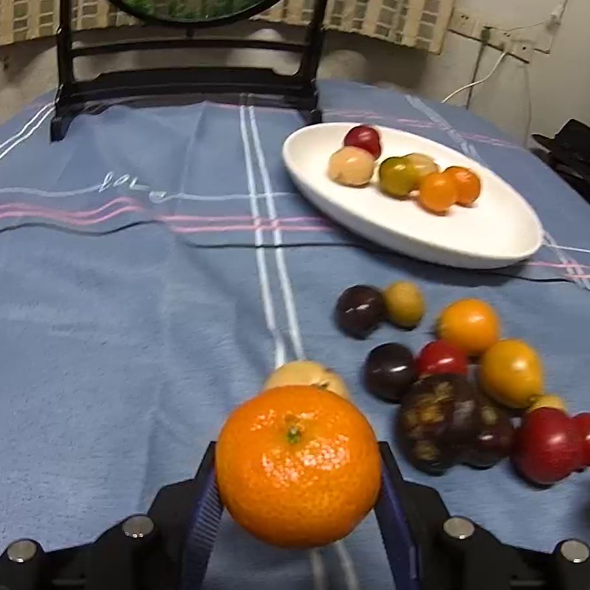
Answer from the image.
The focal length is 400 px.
Suppose a caption reads 'the small orange at column 298, row 459 appears on the right side of the red fruit at column 550, row 448'. Is the caption in error?
Answer:
yes
Should the camera pan right to bring the red fruit at column 550, row 448 to the centre of the shot?
Answer:
yes
If the frame stays fixed, which way must the picture move to put the black stand at column 117, row 86 in the centre, left or right?
Answer:
right
